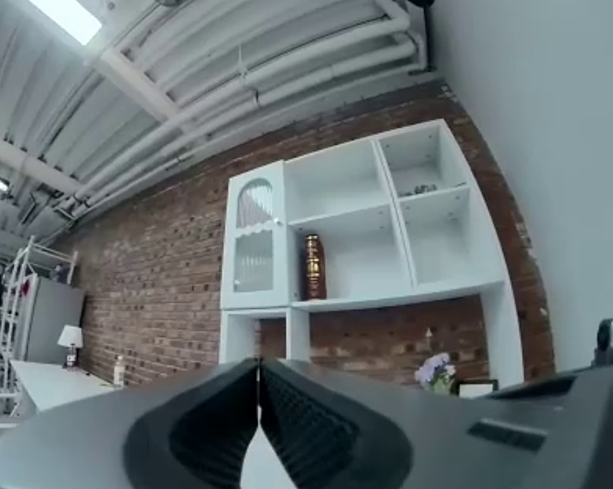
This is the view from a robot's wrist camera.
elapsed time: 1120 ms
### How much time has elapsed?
1120 ms

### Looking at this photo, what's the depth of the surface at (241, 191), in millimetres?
Approx. 1054mm

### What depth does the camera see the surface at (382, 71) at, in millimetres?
Approx. 1261mm

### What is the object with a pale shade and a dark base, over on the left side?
a table lamp

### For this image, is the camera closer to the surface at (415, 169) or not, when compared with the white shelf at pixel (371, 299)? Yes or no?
No

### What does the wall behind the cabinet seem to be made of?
brick

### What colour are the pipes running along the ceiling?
The pipes along the ceiling are white.

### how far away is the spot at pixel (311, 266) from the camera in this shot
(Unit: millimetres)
Approx. 914mm

